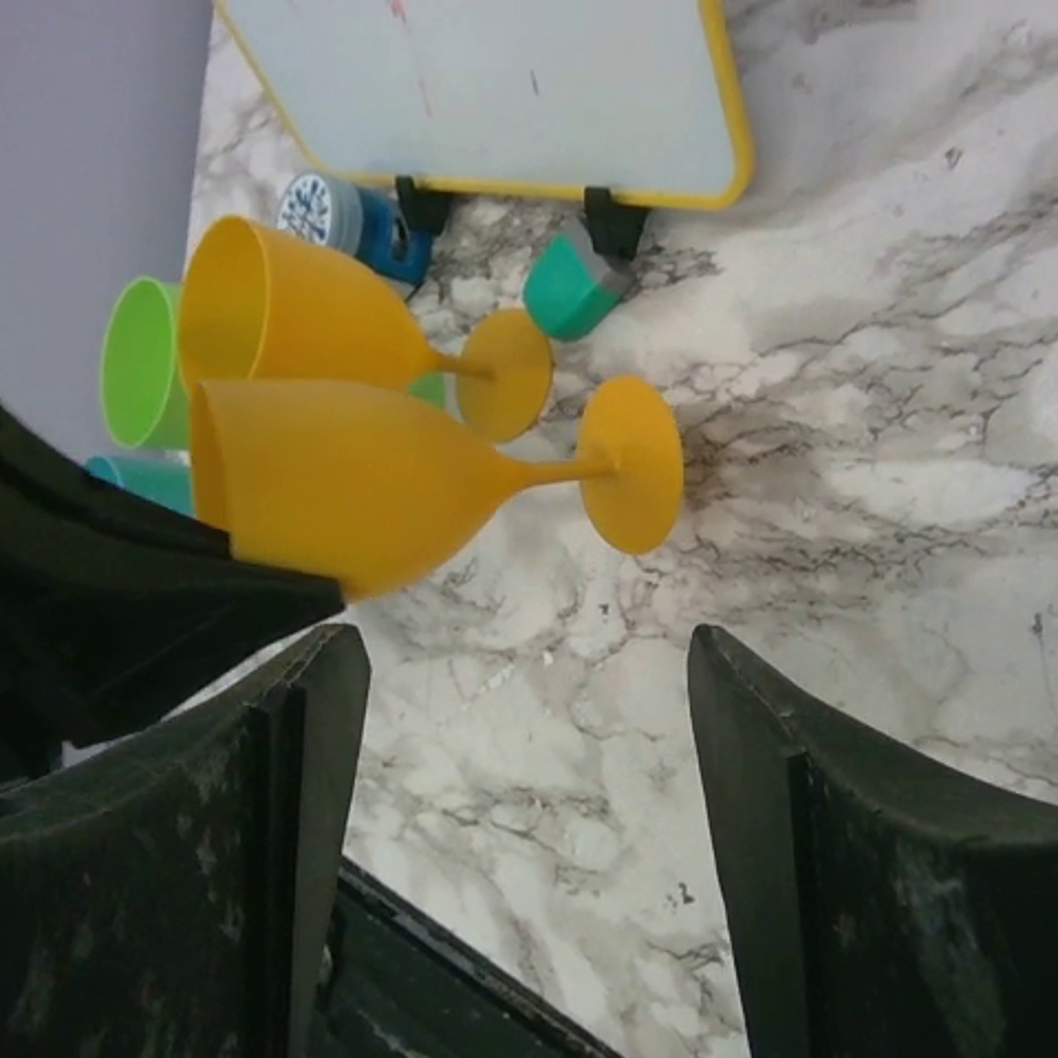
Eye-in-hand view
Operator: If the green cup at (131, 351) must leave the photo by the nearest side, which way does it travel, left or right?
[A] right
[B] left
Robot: [B] left
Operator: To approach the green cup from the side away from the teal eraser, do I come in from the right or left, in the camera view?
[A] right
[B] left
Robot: [B] left
